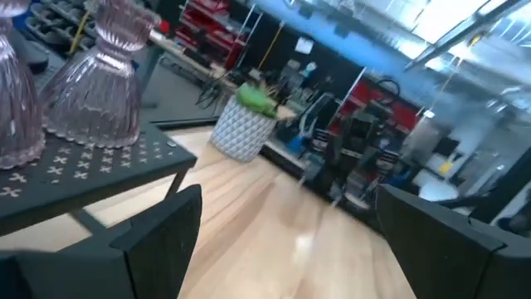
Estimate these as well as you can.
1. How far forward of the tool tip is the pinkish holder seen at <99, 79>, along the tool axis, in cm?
Around 7.7 cm
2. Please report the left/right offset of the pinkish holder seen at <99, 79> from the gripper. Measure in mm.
117 mm left
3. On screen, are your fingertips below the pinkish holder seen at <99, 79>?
Yes
